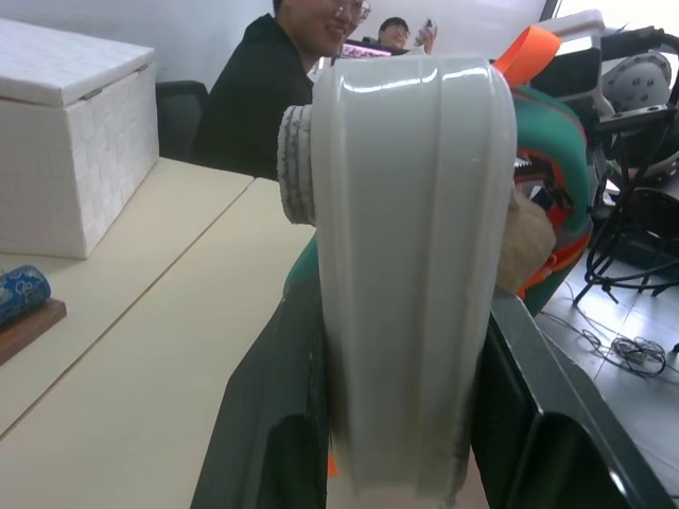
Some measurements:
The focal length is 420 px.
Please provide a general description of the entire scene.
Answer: A dark gripper holds a glossy, pale container with a ridged cap above a light-coloured table in an indoor room. A box and a patterned blue cylindrical object are on the left, and two people are visible in the background. Equipment and loose cables can be seen on the right.
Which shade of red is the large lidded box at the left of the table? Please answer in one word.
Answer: White
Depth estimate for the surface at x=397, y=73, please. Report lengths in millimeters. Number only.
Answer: 61
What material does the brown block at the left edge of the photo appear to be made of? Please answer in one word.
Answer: Wood
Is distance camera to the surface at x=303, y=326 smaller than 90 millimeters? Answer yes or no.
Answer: Yes.
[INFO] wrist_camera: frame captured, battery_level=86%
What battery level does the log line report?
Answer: 86%
